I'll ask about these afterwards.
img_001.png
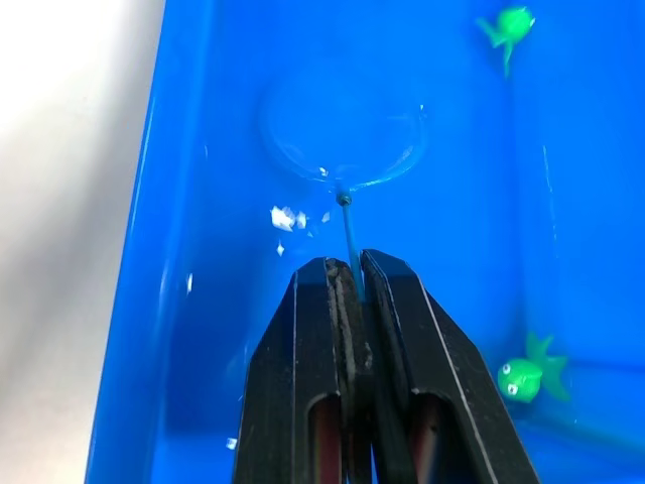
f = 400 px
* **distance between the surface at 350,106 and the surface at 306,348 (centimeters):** 12.4
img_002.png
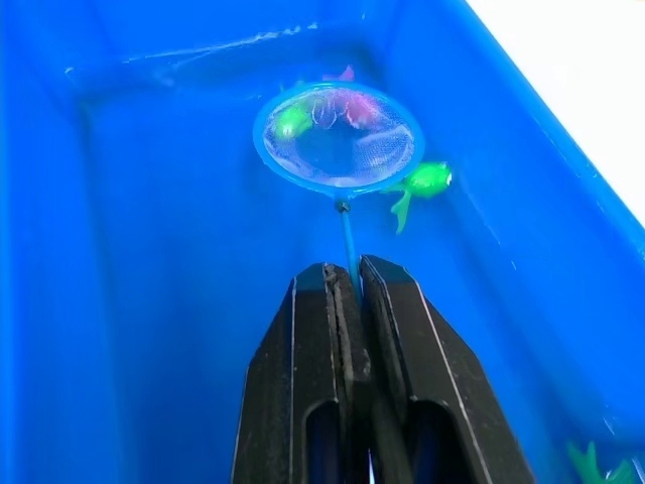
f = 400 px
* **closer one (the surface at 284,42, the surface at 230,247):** surface at 230,247
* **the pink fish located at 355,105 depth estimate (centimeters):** 17.4
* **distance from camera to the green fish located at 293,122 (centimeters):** 17.1
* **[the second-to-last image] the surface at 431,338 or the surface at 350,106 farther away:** surface at 350,106
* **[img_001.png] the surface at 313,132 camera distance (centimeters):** 15.3
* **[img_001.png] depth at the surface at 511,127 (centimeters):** 18.3
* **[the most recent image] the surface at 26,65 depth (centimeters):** 15.9
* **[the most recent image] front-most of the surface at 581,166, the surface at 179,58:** surface at 581,166
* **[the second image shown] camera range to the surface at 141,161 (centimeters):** 18.7
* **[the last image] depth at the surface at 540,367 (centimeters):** 15.0
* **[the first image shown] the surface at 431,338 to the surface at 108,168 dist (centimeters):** 13.9
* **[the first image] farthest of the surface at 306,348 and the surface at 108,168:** surface at 108,168
